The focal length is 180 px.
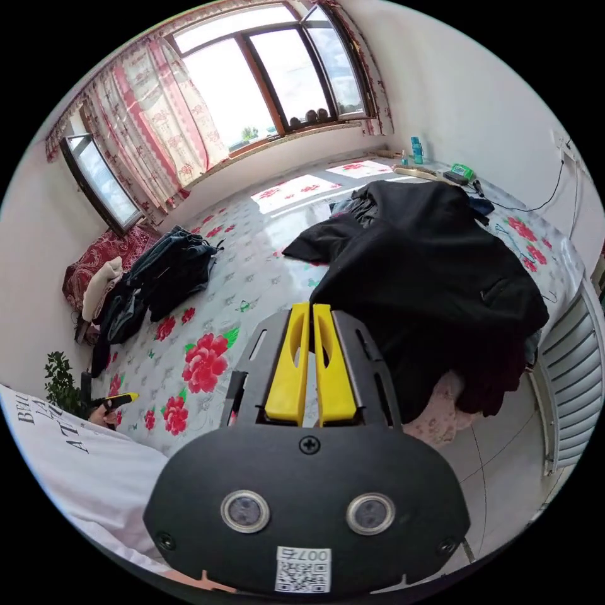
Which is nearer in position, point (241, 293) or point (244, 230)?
point (241, 293)

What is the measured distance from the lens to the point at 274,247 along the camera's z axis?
72.2cm

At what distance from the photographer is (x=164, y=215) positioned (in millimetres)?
1350

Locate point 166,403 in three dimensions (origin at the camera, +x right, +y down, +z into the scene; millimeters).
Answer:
(-451, 320, 439)

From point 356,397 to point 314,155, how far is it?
1988 millimetres

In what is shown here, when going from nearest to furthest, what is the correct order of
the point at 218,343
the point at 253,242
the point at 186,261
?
the point at 218,343, the point at 186,261, the point at 253,242

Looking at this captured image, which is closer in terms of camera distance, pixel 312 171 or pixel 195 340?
pixel 195 340

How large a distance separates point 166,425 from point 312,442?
2.122 feet

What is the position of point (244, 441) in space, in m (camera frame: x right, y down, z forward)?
(-0.018, 0.042, 0.045)

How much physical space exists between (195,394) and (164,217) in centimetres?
187.7

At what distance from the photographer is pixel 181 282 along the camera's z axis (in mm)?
648

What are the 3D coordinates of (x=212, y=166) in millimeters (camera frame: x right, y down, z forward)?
(-860, -1374, 1263)

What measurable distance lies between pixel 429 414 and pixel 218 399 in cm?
48.9

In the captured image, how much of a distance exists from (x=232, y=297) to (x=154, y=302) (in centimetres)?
43.7

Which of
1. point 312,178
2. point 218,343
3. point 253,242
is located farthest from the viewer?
point 312,178

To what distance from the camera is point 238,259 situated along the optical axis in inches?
29.85

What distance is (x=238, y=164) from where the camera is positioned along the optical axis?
4.088 ft

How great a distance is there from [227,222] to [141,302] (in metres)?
0.79

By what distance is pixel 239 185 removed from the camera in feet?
4.64

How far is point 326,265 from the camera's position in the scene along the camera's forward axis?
54.4cm

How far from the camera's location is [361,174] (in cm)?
102.5

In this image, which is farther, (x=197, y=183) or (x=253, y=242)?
(x=197, y=183)

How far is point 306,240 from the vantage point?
61.1 centimetres
